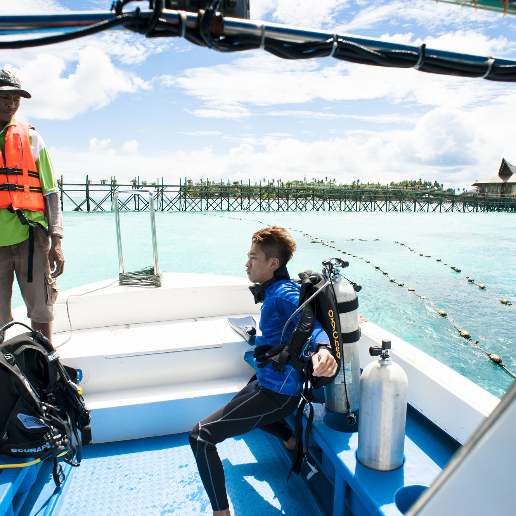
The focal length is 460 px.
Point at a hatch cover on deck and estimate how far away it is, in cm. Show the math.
Position in the image: (161, 337)
Edge pixels: (107, 345), (216, 333)
Size in the image = sqrt((216 - 107)^2 + (345 - 333)^2) = 110 px
Real size ≈ 68.7 cm
Depth = focal length * real size / size in the image = 460 * 68.7 / 110 = 287.3 cm
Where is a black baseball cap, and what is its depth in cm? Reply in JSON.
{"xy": [2, 81], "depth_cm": 223.7}
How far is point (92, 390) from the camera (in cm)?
258.9
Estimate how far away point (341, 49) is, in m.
1.410
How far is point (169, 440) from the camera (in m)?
2.556
